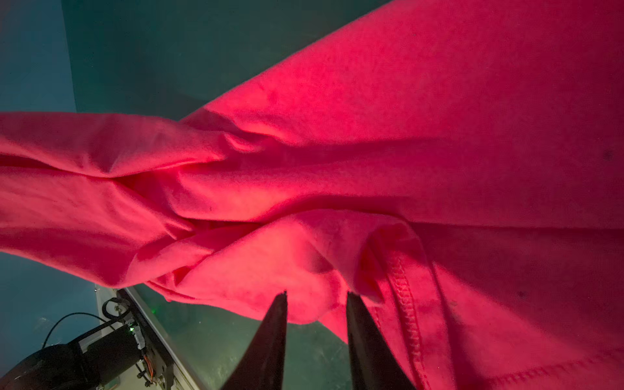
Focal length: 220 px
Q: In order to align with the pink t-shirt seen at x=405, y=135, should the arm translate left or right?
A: right
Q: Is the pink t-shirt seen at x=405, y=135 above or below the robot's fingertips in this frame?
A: above
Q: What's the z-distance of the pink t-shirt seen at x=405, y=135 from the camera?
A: 10.4 centimetres
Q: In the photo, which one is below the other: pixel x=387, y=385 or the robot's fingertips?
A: pixel x=387, y=385
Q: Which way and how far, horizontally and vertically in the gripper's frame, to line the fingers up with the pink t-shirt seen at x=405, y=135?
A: 4.6 centimetres to the right, 6.1 centimetres up
